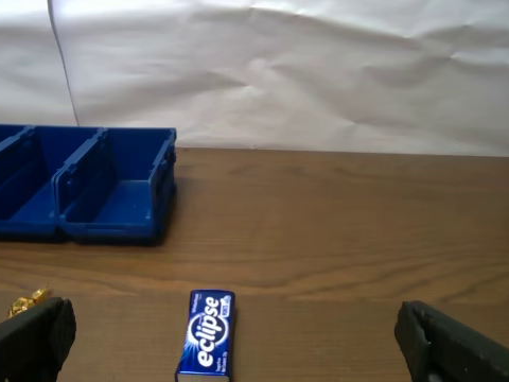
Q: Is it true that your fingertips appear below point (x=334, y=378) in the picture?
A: No.
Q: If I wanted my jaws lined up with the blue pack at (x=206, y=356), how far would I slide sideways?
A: Around 0.024 m to the left.
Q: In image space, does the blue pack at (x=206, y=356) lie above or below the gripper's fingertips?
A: The blue pack at (x=206, y=356) appears below the gripper's fingertips in the frame.
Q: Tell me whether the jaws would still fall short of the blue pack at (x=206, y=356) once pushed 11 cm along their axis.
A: no
